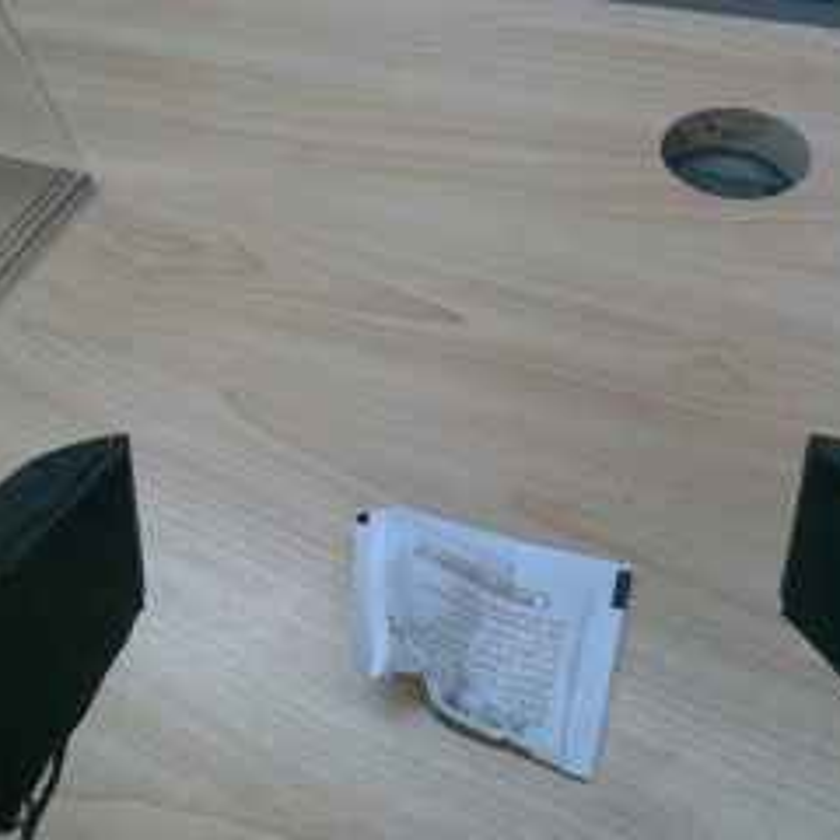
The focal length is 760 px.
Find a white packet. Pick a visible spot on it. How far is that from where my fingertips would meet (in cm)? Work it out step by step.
Where the fingertips would meet: at (457, 463), depth ≈ 11.2 cm
White packet: at (488, 610), depth ≈ 18.0 cm
Forward = object depth - fingertip depth = 18.0 - 11.2 = 6.8 cm
Right of the fingertips ≈ 1.3 cm
Down from the fingertips ≈ 3.9 cm
Total distance = √(forward² + right² + down²) = √(6.8² + 1.3² + 3.9²) = 7.9 cm
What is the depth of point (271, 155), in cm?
28.9
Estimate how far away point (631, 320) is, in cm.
22.8
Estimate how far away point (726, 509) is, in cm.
19.2
